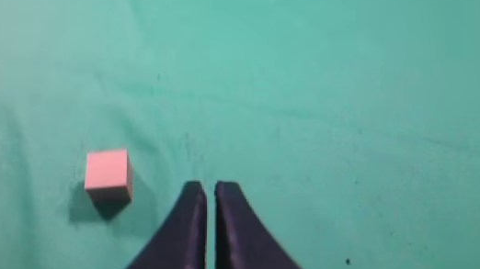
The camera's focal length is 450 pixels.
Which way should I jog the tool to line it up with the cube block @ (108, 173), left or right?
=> left
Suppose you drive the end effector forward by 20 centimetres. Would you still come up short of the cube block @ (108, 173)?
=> no
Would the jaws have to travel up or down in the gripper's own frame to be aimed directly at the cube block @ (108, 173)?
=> down
